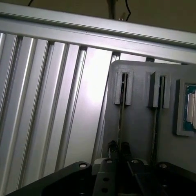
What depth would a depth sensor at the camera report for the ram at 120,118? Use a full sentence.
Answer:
The photo places the ram at 120,118 at a depth of 0.173 m.
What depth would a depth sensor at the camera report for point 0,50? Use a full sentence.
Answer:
The photo places point 0,50 at a depth of 0.201 m.
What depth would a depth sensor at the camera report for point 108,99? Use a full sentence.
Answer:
The photo places point 108,99 at a depth of 0.182 m.
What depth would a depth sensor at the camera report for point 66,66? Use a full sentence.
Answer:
The photo places point 66,66 at a depth of 0.194 m.
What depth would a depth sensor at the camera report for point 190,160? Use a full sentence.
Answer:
The photo places point 190,160 at a depth of 0.164 m.
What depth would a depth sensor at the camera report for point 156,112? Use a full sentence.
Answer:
The photo places point 156,112 at a depth of 0.169 m.
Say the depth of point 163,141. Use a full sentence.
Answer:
The distance between the lens and point 163,141 is 0.168 m.
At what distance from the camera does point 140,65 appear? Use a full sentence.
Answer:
The distance between the lens and point 140,65 is 0.178 m.
